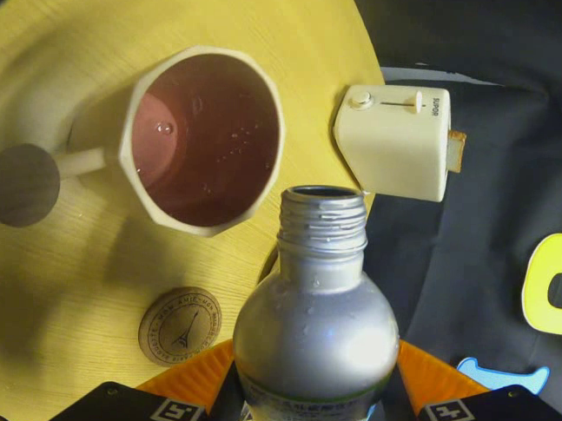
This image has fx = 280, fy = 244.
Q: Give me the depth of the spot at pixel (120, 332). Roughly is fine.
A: ~188 mm
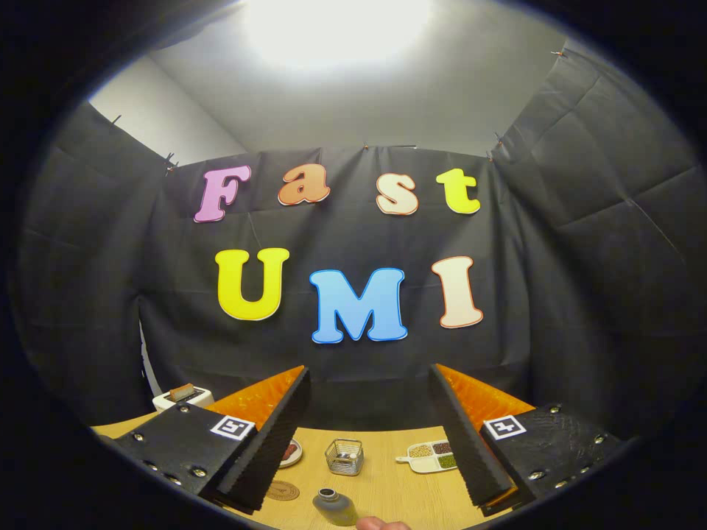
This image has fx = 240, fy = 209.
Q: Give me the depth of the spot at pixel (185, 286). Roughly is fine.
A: ~877 mm
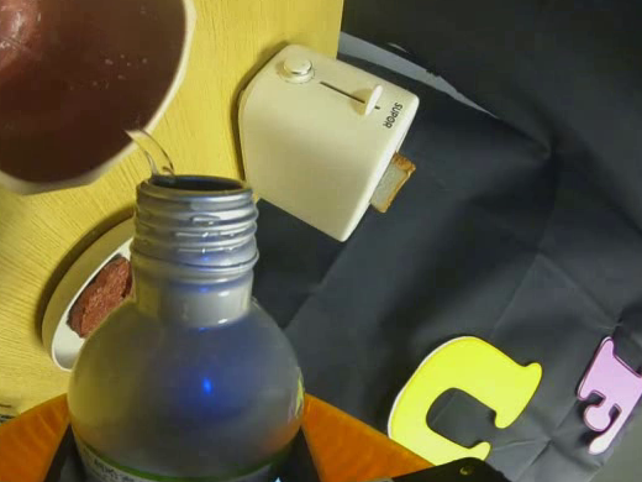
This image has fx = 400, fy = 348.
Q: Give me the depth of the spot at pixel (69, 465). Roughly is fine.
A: ~84 mm
